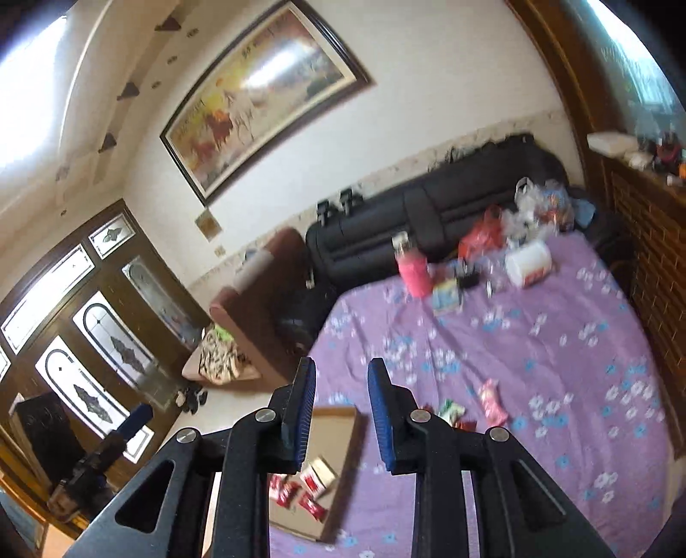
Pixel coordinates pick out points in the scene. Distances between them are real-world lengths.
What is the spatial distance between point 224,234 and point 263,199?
0.681m

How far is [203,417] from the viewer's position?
7.602 feet

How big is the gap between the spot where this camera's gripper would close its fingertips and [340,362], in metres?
0.616

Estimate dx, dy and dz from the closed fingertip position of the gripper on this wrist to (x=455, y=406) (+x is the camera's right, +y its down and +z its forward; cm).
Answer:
(22.2, 17.6, 31.3)

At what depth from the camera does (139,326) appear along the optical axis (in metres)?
2.513

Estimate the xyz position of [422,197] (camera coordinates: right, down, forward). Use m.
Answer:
(0.508, -0.600, 1.463)

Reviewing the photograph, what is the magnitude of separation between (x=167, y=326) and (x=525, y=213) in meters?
3.722

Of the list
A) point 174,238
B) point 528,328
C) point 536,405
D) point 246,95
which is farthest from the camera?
point 174,238

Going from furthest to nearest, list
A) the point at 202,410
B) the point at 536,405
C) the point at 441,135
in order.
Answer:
the point at 202,410 > the point at 441,135 > the point at 536,405

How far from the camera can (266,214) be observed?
2173 mm

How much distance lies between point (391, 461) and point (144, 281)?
361.2cm

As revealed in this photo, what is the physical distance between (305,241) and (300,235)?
0.619 ft

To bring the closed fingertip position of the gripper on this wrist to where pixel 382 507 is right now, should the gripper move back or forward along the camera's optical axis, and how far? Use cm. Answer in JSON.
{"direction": "forward", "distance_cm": 22.1}

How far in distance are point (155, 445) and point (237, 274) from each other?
8.286 ft

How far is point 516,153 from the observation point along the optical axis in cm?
110.5

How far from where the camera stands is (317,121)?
154.4 centimetres

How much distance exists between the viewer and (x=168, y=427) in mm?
2438

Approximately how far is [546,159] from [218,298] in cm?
215.7

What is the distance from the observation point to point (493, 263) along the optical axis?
65.3 centimetres

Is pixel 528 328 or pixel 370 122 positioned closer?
pixel 528 328

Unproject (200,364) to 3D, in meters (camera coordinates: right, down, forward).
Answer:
(-1.348, 0.665, 2.259)

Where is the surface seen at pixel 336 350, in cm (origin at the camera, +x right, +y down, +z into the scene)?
(-0.9, 16.3, 78.4)

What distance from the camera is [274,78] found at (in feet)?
4.506

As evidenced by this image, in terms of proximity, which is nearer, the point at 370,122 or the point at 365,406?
the point at 365,406

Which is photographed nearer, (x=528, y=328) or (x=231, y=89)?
(x=528, y=328)

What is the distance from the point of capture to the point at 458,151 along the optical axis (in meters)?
1.357

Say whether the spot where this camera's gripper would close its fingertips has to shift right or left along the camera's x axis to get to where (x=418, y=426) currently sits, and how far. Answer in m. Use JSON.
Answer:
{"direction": "right", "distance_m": 0.024}
